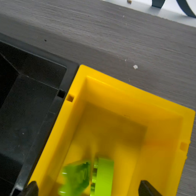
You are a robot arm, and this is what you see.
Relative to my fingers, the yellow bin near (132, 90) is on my right.
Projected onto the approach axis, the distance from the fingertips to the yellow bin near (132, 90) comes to 5.9 centimeters.
